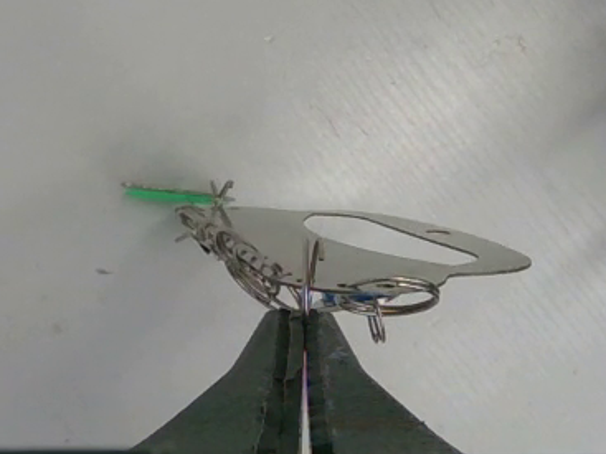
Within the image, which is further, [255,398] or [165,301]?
[165,301]

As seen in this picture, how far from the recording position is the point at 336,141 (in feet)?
1.140

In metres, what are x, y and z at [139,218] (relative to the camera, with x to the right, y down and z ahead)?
(-0.078, -0.004, 0.346)

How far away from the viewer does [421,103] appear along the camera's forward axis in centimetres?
34.8

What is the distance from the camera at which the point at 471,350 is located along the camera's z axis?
1.170 ft

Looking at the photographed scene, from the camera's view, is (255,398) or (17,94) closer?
(255,398)

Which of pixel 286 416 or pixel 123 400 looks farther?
pixel 123 400

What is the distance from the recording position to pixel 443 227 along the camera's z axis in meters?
0.352

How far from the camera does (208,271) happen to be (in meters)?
0.348

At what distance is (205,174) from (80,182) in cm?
6.0

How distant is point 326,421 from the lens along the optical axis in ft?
0.286

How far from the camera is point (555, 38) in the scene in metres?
0.349

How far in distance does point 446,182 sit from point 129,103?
0.157 meters

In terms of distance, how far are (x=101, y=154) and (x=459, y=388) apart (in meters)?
0.210

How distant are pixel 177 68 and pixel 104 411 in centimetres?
17.0

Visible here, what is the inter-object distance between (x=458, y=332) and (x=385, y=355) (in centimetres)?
3.8

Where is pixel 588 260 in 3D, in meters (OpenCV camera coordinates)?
(0.143, 0.017, 0.356)

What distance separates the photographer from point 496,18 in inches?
13.66

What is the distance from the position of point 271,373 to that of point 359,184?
251 mm

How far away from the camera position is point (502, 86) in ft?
1.145

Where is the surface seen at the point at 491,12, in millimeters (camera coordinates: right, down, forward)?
(91, -104, 347)
